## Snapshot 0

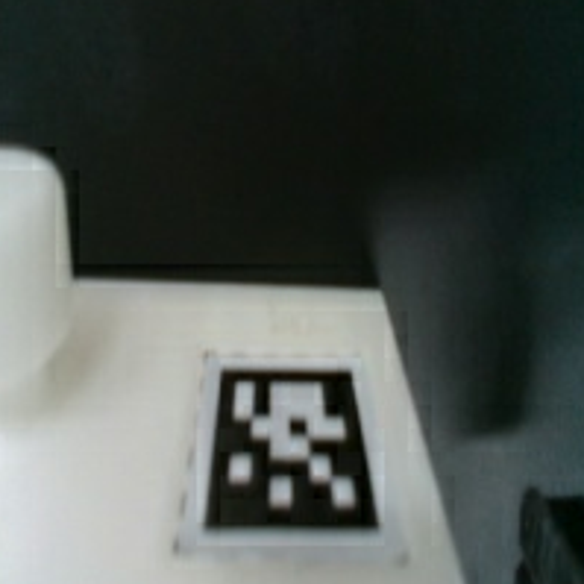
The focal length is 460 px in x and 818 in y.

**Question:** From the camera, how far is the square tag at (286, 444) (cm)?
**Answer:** 6.8

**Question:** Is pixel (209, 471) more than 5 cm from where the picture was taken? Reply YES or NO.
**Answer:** YES

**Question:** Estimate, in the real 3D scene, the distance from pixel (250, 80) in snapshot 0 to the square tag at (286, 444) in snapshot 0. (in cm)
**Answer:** 3.3

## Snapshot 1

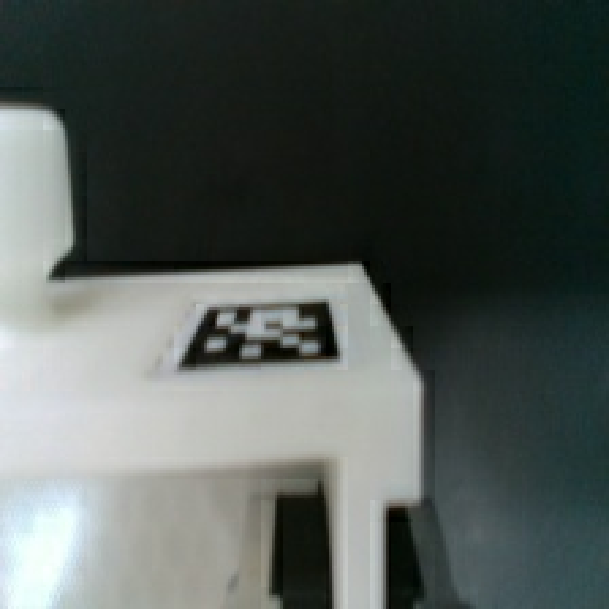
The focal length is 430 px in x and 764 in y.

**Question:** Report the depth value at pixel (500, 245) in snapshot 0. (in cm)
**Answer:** 8.4

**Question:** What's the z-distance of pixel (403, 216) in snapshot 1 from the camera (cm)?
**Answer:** 9.1

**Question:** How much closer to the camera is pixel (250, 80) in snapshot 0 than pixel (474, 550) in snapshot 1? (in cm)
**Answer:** 2.7

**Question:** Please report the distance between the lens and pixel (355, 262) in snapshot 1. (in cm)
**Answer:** 9.2

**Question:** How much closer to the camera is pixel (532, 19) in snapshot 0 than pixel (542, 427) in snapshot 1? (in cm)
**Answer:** 2.3

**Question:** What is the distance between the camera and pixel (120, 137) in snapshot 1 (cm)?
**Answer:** 8.7

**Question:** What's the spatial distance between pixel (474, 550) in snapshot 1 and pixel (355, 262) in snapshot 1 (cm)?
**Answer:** 4.9

